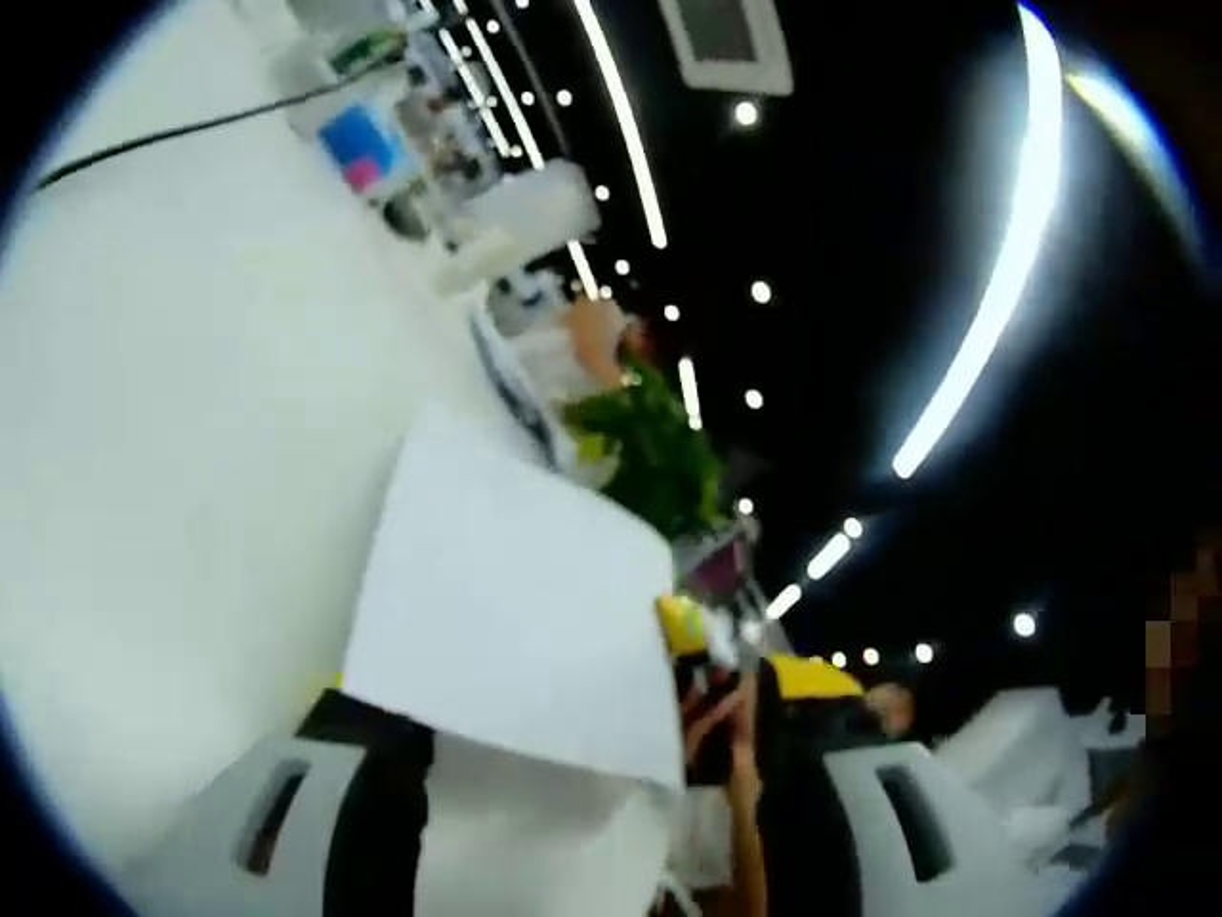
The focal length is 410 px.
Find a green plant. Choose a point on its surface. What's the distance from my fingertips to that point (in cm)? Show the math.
Where the fingertips would meet: at (600, 631), depth ~ 12.4 cm
Green plant: at (669, 469), depth ~ 62.4 cm
Forward = object depth - fingertip depth = 62.4 - 12.4 = 50.0 cm
Right of the fingertips ~ 9.7 cm
Down from the fingertips ~ -5.8 cm
Total distance = sqrt(forward**2 + right**2 + down**2) = sqrt(50.0**2 + 9.7**2 + (-5.8)**2) = 51.3 cm
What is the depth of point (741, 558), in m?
0.79
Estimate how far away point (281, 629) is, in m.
0.07
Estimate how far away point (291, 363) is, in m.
0.13
